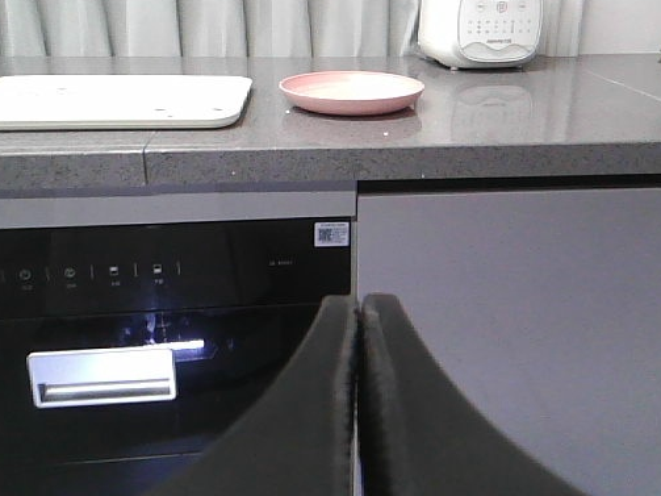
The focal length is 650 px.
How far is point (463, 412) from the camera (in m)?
0.077
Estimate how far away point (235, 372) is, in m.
0.821
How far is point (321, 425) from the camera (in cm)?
7.4
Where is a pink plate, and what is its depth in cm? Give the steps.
Pixel: (368, 86)
Opposite edges: (285, 93), (419, 93)
Size in the image = 419 − 285 = 134 px
Real size ≈ 17.9 cm
Depth = focal length × real size / size in the image = 650 × 17.9 / 134 = 86.8 cm
